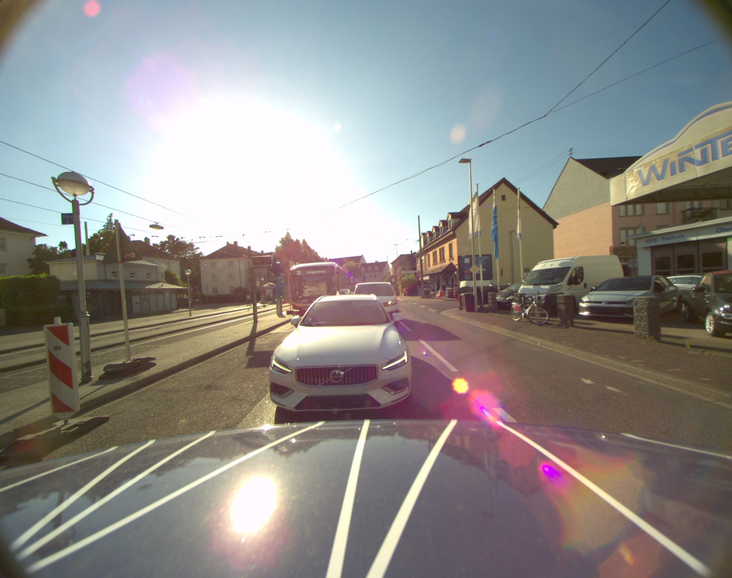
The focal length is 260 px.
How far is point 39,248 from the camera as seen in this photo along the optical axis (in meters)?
32.0

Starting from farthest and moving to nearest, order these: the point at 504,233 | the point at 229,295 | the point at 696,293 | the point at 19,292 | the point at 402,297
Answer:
1. the point at 229,295
2. the point at 402,297
3. the point at 504,233
4. the point at 19,292
5. the point at 696,293

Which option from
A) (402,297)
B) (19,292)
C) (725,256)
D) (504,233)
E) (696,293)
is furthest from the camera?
(402,297)

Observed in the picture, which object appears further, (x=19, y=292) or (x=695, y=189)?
(x=19, y=292)

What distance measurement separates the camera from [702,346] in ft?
18.7

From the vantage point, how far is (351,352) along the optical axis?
3247 millimetres

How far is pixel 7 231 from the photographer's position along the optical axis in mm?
29202

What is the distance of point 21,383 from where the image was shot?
5.61 metres

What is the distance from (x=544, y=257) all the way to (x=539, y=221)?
4057 mm

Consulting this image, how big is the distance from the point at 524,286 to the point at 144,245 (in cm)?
7525

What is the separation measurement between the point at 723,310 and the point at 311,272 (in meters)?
14.0

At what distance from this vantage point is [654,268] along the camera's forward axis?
1625cm

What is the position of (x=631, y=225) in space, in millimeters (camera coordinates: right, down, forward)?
(29936, -7488, 29168)

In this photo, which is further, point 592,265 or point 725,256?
point 725,256

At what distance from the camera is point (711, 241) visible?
13.5 m

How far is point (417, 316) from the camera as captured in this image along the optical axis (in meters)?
14.8

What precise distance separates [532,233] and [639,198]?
25366 millimetres

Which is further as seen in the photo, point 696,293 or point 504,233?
point 504,233

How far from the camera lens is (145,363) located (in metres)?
6.42

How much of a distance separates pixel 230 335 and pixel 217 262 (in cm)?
5759

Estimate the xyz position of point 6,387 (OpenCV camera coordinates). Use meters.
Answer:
(-7.60, 2.02, 5.42)

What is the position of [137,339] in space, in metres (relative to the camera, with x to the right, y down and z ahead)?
(-9.34, 1.92, 10.42)

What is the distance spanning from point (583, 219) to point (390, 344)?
135 ft
